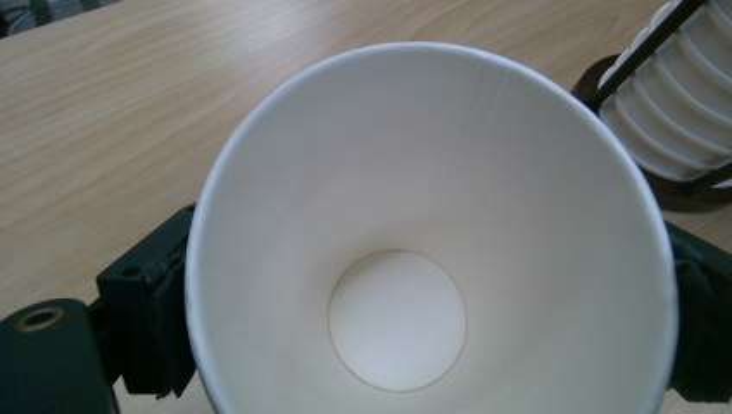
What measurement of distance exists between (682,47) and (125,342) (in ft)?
0.714

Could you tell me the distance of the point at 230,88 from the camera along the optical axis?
22.0 centimetres

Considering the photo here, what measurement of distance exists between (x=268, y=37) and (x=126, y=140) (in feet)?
0.353

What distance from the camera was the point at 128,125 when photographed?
8.03 inches

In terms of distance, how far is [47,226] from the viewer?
175 millimetres

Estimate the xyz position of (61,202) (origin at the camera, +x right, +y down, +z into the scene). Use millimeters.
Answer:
(-148, -2, 181)

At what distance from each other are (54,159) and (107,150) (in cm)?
2.6

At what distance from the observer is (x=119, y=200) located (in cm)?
18.4

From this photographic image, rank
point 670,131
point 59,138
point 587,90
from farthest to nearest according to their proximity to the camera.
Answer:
point 587,90, point 59,138, point 670,131

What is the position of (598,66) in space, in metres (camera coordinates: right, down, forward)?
(0.147, -0.088, 0.233)

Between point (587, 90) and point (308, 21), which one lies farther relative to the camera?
point (308, 21)

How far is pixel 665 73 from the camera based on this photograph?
165mm

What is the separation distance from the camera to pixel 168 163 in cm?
19.4

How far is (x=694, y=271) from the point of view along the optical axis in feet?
0.209

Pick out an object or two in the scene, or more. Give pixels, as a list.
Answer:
- cup (430,233)

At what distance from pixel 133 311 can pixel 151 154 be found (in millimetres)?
160

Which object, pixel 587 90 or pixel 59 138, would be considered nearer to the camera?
pixel 59 138

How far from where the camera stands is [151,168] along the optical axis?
19.3 cm
